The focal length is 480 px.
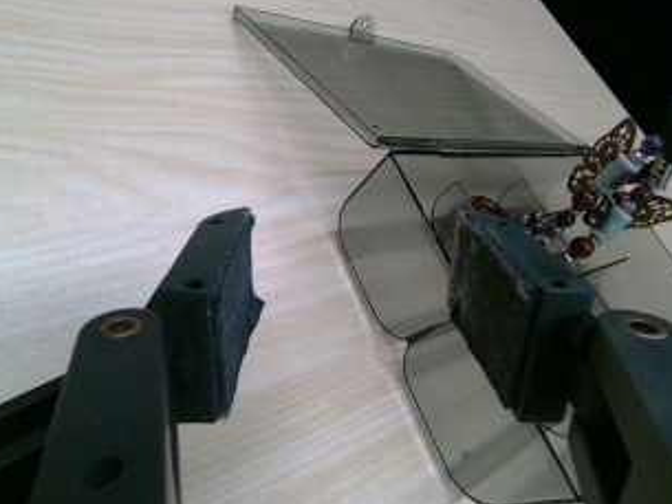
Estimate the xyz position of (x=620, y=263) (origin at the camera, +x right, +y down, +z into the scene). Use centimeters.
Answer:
(16.4, 0.6, 27.9)

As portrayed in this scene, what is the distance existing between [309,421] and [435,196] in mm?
122

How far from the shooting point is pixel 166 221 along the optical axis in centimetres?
16.1

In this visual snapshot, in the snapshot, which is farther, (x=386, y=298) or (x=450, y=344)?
(x=386, y=298)

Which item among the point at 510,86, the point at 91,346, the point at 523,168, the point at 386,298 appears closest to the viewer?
the point at 91,346

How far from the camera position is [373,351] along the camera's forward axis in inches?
7.12

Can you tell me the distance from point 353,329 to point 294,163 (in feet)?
0.252

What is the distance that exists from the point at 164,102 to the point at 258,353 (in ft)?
0.348

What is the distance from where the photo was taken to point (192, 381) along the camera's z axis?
0.076 metres

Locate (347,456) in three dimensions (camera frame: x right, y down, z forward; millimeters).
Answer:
(3, 66, 154)

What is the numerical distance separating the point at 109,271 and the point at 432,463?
0.415 feet

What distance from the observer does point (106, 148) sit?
162mm

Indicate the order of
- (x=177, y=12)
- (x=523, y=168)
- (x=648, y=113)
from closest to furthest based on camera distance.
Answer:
(x=177, y=12)
(x=523, y=168)
(x=648, y=113)

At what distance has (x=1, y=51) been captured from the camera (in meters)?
0.158

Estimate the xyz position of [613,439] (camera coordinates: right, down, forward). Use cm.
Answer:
(4.1, 2.7, 7.1)

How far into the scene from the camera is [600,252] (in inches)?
11.31

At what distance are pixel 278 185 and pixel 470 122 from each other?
0.110 metres

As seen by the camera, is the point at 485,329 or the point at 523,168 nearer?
the point at 485,329

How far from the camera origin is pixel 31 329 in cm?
12.3

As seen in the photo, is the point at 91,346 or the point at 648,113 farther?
the point at 648,113

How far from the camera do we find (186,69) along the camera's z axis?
201 mm

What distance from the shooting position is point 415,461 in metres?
0.167

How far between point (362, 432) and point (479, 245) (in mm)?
90
